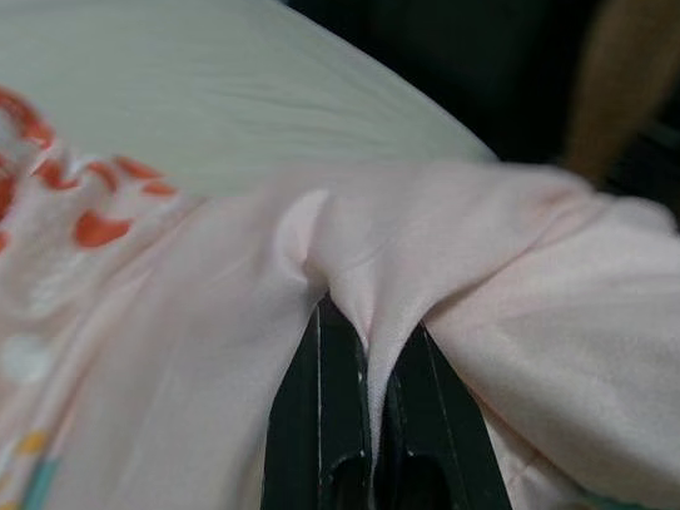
Say whether the spot at pixel [560, 494] sits closer to the lens than the spot at pixel [314, 53] does. Write 1 for yes and 0 for no. 1
Find the real distance, not the image one, between the spot at pixel [72, 40] and the spot at pixel [80, 367]. 91.9 cm
How much distance separates the camera from the spot at pixel [247, 278]? 13.2 cm
Does the spot at pixel [9, 493] or the spot at pixel [80, 367] sit farther from the camera? the spot at pixel [80, 367]
What's the distance to the spot at pixel [72, 40] from the camera position? 86.9 cm
From this vantage point, how far off is the spot at pixel [87, 359]? 15.5 cm
